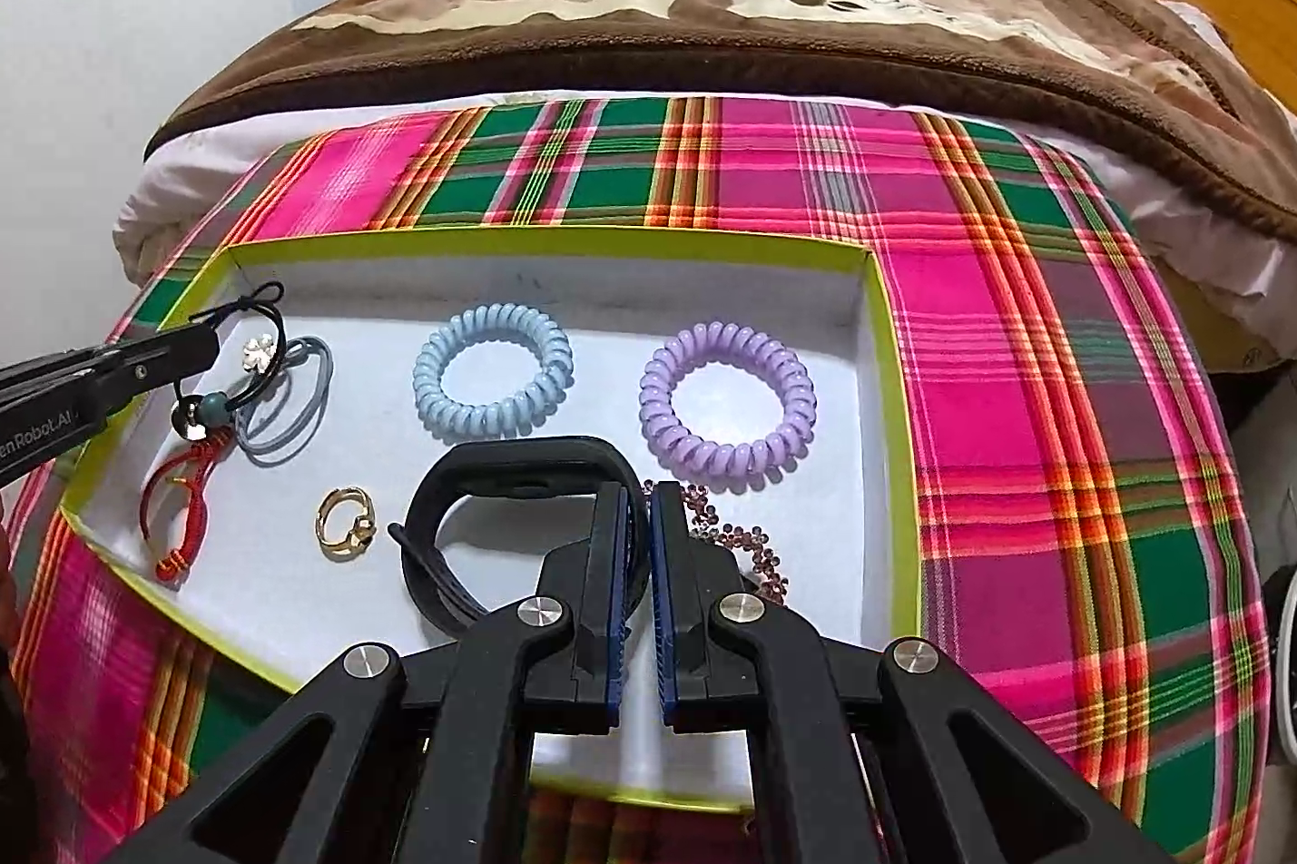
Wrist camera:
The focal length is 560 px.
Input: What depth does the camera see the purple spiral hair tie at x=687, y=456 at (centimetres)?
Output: 15.2cm
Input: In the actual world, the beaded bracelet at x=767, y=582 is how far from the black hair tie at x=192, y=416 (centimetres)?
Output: 20.9cm
